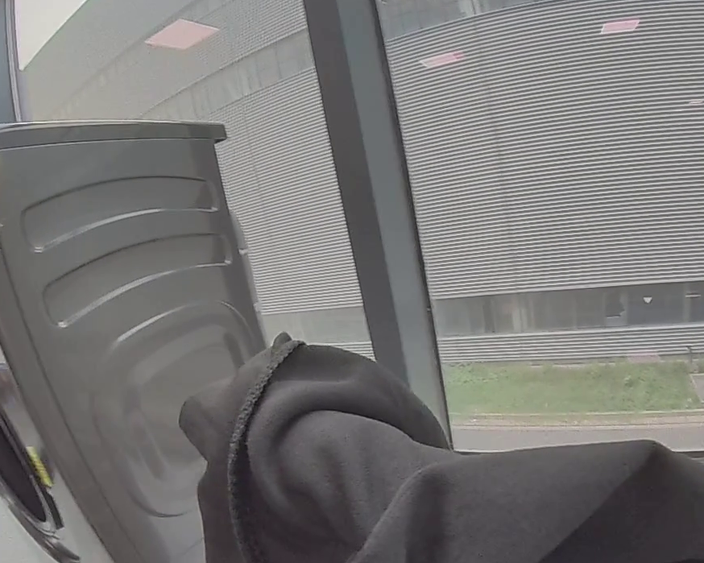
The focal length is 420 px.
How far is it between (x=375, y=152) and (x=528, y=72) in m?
0.279

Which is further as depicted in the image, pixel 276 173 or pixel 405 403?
pixel 276 173

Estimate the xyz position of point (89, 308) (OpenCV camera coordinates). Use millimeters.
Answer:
(-292, 23, 430)

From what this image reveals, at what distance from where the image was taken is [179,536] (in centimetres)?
47.1

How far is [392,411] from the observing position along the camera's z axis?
0.117 m

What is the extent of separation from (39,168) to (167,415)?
0.322 m

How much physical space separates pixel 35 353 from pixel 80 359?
0.162ft

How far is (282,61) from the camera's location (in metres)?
0.803

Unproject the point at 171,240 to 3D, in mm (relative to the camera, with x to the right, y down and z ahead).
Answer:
(-240, -57, 546)

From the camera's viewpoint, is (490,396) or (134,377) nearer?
(134,377)

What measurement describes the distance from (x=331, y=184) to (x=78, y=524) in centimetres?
68.8

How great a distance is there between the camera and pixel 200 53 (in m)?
0.899

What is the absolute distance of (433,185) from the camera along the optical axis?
0.723 m

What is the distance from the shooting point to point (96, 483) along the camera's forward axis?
0.396 meters

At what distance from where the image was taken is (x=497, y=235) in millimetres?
700

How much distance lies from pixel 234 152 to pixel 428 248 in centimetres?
47.8

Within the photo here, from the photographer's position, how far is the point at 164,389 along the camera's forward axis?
502 millimetres

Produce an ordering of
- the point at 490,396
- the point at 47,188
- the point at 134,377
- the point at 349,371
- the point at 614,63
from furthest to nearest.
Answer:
the point at 490,396 > the point at 614,63 > the point at 134,377 > the point at 47,188 > the point at 349,371

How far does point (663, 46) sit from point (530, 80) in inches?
8.60

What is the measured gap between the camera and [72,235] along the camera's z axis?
0.422m

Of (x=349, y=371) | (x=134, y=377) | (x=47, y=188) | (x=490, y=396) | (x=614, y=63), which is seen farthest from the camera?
(x=490, y=396)

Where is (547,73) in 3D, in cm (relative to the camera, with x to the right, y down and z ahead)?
(29.6, -33.4, 58.5)

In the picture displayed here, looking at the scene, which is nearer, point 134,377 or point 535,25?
point 134,377
